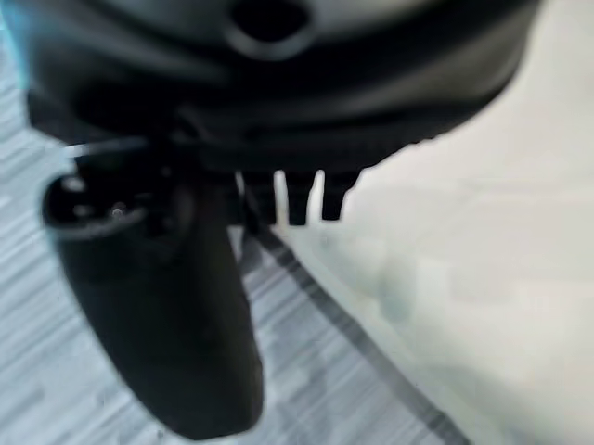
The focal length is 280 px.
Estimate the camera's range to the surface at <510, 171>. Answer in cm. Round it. 23 cm
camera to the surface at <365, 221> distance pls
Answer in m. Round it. 0.25 m
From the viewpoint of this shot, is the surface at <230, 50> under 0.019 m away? no
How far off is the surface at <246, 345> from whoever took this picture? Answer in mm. 90 mm
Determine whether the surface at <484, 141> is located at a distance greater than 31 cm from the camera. no
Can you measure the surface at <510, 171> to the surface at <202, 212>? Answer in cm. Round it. 26 cm
